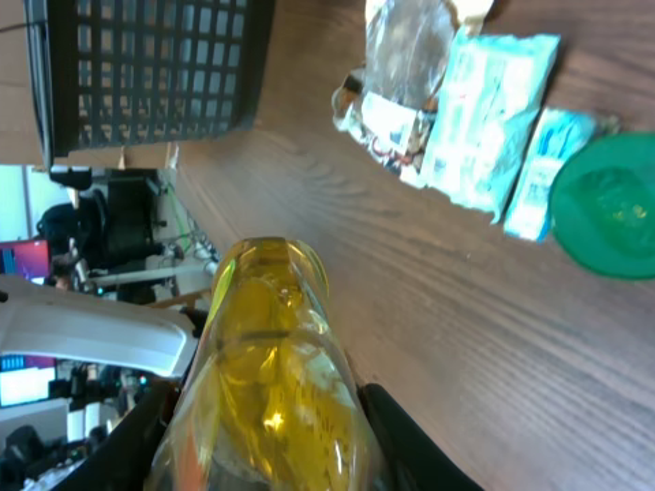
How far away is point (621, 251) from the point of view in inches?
8.15

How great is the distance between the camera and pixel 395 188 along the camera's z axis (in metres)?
0.43

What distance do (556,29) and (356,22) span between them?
21.1 cm

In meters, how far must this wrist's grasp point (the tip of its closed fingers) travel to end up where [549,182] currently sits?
0.23

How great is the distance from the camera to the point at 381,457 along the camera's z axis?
0.07 m

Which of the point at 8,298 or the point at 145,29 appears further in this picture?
the point at 145,29

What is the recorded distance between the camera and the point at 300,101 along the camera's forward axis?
546 mm

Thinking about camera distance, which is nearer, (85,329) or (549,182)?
(549,182)

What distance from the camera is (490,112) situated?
31.8 centimetres

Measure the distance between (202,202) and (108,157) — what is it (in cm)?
24.3

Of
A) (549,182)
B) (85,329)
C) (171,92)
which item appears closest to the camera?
(549,182)

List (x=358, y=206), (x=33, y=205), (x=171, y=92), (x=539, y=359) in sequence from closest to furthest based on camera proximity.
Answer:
(x=539, y=359), (x=358, y=206), (x=171, y=92), (x=33, y=205)

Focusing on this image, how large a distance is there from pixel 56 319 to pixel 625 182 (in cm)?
43.4

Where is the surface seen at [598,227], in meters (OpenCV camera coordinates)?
(0.122, -0.008, 0.213)

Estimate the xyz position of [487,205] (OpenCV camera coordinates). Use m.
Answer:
(0.116, -0.030, 0.337)

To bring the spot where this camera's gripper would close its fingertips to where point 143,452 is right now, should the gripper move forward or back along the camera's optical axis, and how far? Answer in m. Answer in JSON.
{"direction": "back", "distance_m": 0.031}

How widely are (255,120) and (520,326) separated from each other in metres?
0.46

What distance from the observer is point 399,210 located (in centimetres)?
42.9

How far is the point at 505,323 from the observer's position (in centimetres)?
35.0

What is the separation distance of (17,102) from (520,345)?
95.0 cm

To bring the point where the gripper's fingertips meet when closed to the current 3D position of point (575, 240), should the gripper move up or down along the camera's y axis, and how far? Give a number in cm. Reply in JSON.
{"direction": "up", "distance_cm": 3.7}

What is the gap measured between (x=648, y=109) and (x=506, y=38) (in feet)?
0.31

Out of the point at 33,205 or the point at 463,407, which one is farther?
the point at 33,205

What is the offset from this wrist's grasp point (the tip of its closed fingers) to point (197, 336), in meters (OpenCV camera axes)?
(-0.134, 0.066, 0.382)

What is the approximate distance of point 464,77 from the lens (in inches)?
13.06

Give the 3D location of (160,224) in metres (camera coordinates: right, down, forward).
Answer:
(-1.361, -0.172, 3.471)

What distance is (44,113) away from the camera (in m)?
0.47
